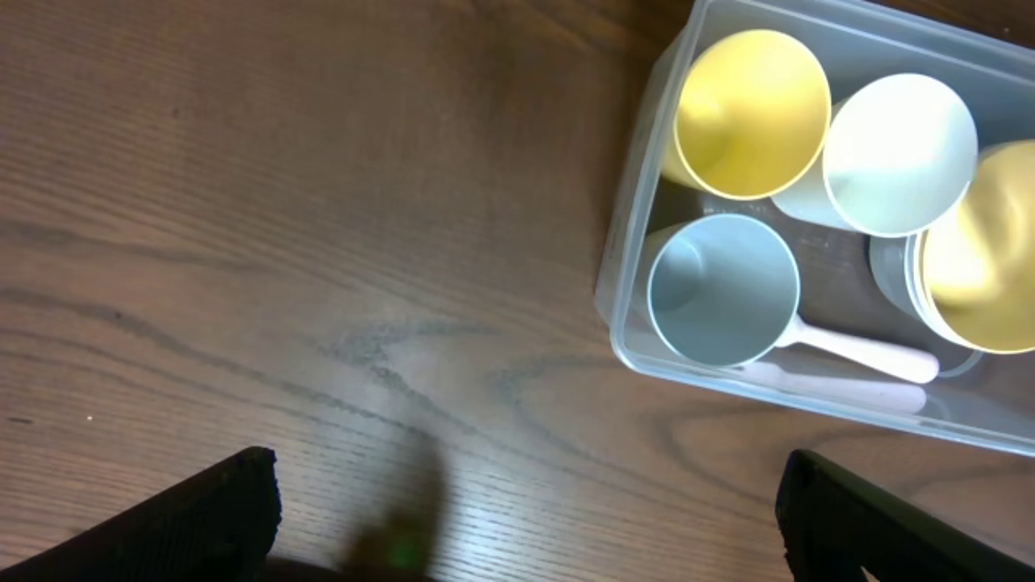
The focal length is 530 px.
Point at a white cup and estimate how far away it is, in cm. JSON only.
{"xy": [901, 154], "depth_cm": 26.5}
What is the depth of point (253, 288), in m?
0.322
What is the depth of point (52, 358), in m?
0.319
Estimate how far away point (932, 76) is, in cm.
26.0
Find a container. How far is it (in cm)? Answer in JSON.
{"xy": [636, 243], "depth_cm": 24.2}
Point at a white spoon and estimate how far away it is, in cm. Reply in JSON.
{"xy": [849, 350], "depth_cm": 35.1}
